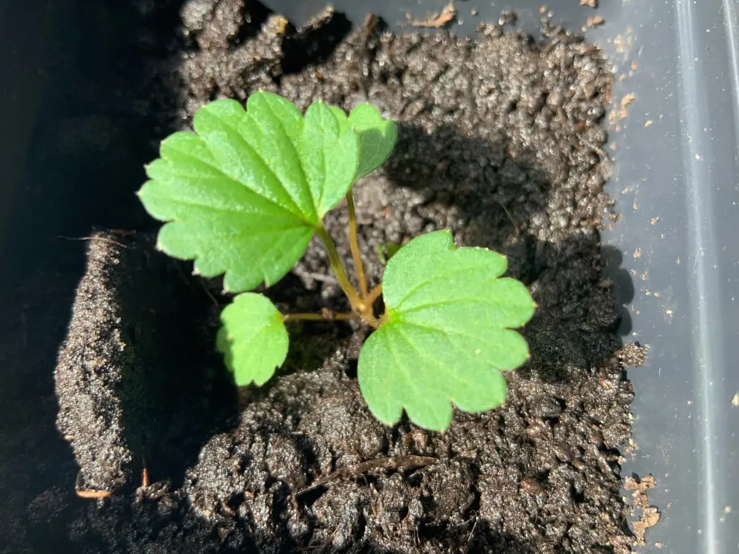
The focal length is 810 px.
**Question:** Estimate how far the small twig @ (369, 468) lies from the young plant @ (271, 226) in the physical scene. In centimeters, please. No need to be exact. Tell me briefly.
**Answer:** Approximately 3 cm.

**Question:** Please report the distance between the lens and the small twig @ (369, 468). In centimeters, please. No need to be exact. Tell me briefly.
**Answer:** I'd say 9 cm.

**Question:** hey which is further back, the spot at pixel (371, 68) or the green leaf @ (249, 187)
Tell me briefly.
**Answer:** The more distant is the spot at pixel (371, 68).

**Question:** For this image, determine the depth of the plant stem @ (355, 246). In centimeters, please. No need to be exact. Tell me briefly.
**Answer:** About 9 cm from the camera.

